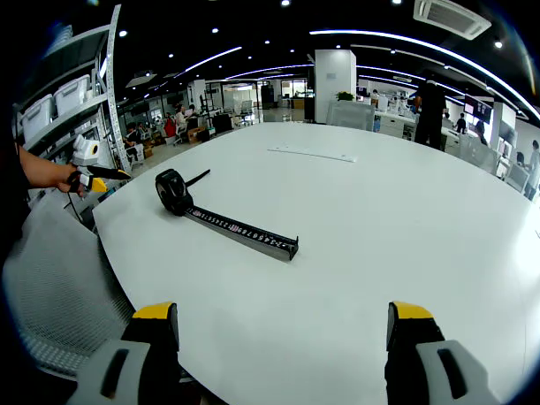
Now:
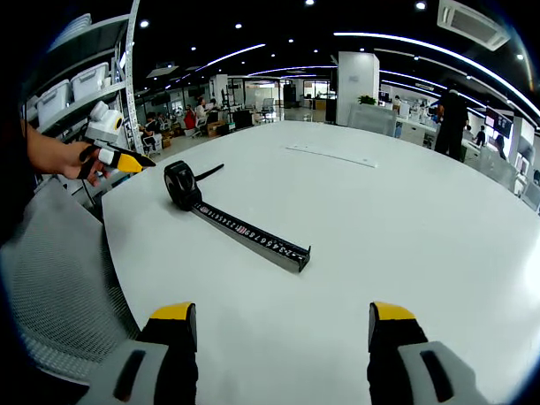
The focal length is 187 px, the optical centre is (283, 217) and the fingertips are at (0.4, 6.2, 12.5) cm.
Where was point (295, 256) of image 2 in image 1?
[285, 247]
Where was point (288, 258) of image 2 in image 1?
[279, 249]
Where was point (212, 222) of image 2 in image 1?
[205, 224]
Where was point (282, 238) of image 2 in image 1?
[272, 232]
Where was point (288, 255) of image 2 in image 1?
[279, 246]
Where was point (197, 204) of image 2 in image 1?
[189, 209]
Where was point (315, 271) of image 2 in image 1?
[304, 259]
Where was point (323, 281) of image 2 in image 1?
[312, 267]
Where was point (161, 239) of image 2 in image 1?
[158, 243]
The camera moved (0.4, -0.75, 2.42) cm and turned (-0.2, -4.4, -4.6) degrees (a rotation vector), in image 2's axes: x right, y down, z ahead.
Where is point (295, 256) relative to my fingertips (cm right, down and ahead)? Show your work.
Same point in image 1: (285, 247)
Lens distortion: small
With the camera's turn undone = (285, 247) rotated by (0.2, 4.4, 4.6) degrees = (297, 247)
Shift in y = 247 − 256 = -9 px, too small to triangulate
Depth ≈ 20.9 cm
Right of the camera = (x − centre x) × depth ÷ focal length = (295 − 283) × 20.9 ÷ 187 = 1.3 cm
Down from the camera = (y − centre y) × depth ÷ focal length = (256 − 217) × 20.9 ÷ 187 = 4.4 cm
Offset = (right, down, depth) − fingertips = (1.3, 4.4, 20.9) − (0.4, 6.2, 12.5) = (0.9, -1.8, 8.4) cm
Between the fingers? no
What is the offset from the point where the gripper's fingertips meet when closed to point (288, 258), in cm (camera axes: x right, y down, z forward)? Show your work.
Same point in image 1: (279, 249)
Lens distortion: small
With the camera's turn undone = (279, 249) rotated by (0.2, 4.4, 4.6) degrees = (291, 249)
Shift in y = 249 − 258 = -9 px, too small to triangulate
Depth ≈ 21.0 cm
Right of the camera = (x − centre x) × depth ÷ focal length = (288 − 283) × 21.0 ÷ 187 = 0.6 cm
Down from the camera = (y − centre y) × depth ÷ focal length = (258 − 217) × 21.0 ÷ 187 = 4.6 cm
Offset = (right, down, depth) − fingertips = (0.6, 4.6, 21.0) − (0.4, 6.2, 12.5) = (0.2, -1.6, 8.5) cm
Between the fingers? no
